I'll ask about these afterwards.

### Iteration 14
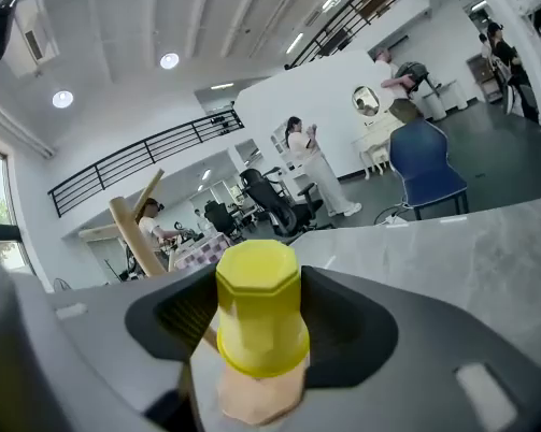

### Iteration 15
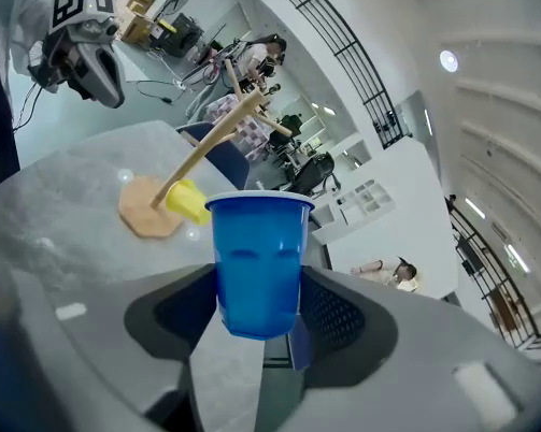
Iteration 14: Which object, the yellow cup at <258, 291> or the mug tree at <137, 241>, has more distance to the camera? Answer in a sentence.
Of the two, the yellow cup at <258, 291> and the mug tree at <137, 241>, the farther is the mug tree.

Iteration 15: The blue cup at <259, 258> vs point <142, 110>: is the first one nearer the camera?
yes

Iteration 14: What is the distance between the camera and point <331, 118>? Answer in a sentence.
Seen from the camera, point <331, 118> lies at a depth of 2.79 m.

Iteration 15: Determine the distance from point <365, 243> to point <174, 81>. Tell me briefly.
Between point <365, 243> and point <174, 81>, the distance is 4.74 m.

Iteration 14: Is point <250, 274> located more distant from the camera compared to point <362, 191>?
no

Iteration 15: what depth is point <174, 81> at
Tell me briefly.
Looking through the camera, point <174, 81> is about 1.90 m away.

